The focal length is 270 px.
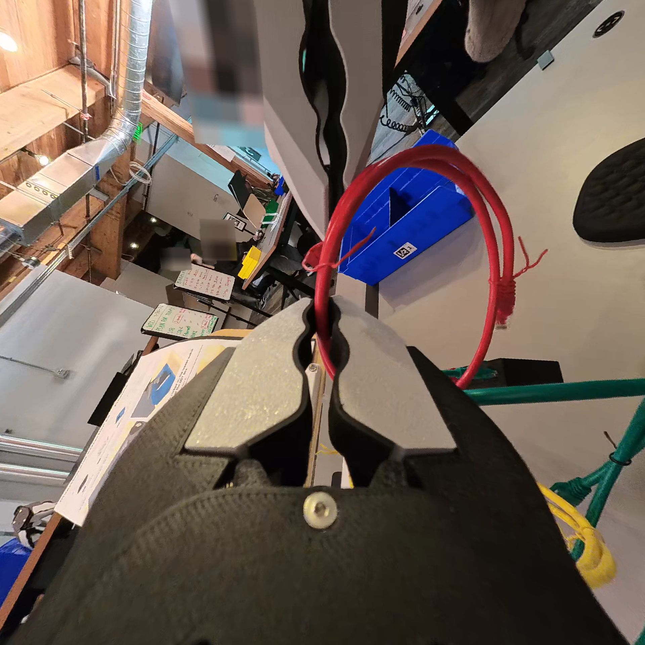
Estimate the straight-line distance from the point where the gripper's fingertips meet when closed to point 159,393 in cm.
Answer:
42.7

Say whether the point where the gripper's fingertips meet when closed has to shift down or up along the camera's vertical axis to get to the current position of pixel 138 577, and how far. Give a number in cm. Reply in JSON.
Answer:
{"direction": "down", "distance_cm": 5.0}

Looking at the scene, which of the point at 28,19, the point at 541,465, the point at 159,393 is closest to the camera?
the point at 541,465

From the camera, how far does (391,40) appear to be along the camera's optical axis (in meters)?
0.116

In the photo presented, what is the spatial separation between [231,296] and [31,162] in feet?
12.728

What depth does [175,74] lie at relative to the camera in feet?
11.714

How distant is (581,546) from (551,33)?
263.8 cm

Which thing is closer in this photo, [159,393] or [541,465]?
[541,465]

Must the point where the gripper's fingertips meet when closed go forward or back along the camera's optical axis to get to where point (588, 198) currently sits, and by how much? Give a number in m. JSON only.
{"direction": "forward", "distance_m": 0.184}

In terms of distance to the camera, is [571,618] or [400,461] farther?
[400,461]

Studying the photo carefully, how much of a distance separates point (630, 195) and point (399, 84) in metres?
3.580

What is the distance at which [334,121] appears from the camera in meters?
0.119

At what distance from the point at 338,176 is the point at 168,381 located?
45.8cm

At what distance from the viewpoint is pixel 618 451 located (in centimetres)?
17.5

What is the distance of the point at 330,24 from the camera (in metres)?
0.107

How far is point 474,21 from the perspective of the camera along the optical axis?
177 millimetres

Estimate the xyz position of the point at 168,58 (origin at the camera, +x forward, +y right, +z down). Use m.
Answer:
(3.440, -1.958, -3.359)

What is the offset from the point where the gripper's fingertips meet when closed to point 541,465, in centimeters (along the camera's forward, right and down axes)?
(13.5, 22.4, 15.7)

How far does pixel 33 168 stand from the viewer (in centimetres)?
345.9

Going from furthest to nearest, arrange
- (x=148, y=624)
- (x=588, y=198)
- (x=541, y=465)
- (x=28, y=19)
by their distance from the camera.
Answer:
(x=28, y=19) → (x=588, y=198) → (x=541, y=465) → (x=148, y=624)

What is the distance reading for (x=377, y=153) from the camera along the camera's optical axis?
3.257 m

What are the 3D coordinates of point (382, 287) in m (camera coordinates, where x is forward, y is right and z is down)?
(0.650, 0.144, -0.085)

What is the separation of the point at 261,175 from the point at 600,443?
194.26 inches

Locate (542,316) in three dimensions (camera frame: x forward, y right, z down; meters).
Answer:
(0.334, 0.271, -0.007)

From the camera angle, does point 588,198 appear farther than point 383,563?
Yes

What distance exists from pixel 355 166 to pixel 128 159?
5861 millimetres

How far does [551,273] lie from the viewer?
346mm
